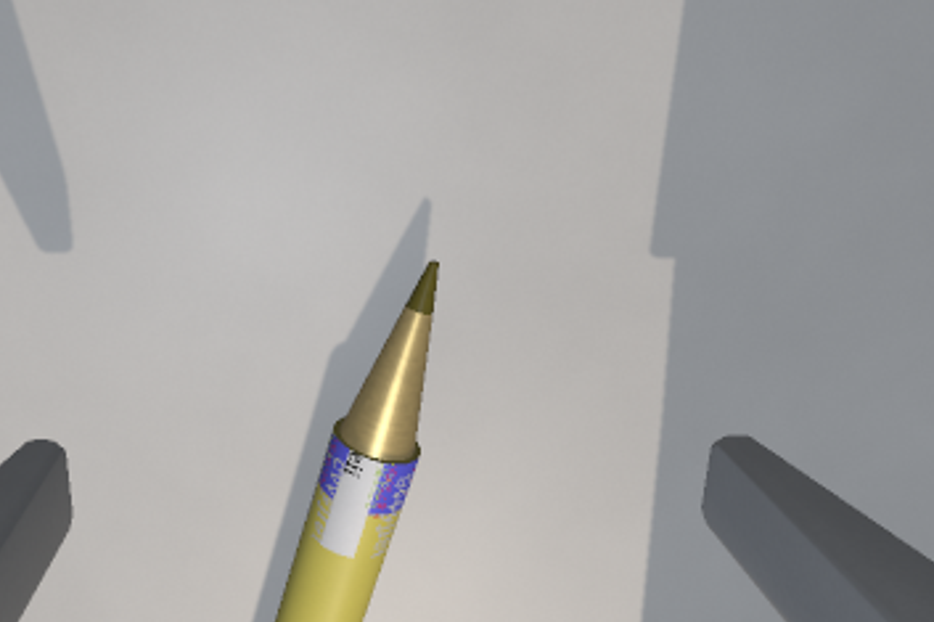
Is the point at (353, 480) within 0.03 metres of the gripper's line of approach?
yes
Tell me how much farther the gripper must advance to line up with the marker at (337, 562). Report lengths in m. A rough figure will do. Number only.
0.02
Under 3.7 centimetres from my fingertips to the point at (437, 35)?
no
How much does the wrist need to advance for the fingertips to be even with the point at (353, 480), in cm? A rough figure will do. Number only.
2
